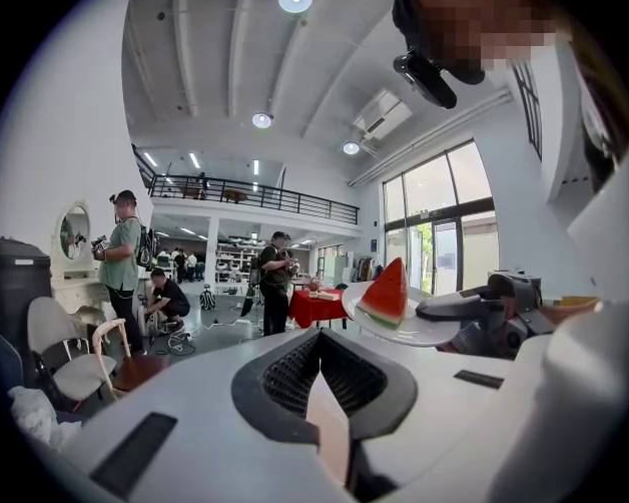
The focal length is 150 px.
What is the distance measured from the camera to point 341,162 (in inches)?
241.45

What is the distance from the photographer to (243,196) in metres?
4.907

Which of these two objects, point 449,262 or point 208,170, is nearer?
point 449,262

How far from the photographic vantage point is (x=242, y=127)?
4569mm

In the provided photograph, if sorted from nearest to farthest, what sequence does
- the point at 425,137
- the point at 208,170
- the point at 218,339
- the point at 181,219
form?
1. the point at 218,339
2. the point at 425,137
3. the point at 181,219
4. the point at 208,170

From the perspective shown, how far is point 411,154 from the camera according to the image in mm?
3855

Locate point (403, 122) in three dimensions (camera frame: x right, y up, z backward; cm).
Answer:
(292.3, 431.9, -368.1)

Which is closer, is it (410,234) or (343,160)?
(410,234)

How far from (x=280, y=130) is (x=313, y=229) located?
4.204 meters

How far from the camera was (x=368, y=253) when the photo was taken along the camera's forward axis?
218.73 inches

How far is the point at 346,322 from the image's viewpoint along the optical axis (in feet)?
5.804

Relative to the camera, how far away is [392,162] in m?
4.432

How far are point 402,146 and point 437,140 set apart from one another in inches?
42.72

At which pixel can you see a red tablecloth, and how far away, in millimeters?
[318, 306], 1509 millimeters

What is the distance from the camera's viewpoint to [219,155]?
16.256 feet

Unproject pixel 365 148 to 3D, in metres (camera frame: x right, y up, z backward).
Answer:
(1.754, 3.616, -4.555)

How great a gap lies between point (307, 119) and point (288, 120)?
0.703 m

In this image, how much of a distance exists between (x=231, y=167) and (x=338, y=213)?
216.23 inches
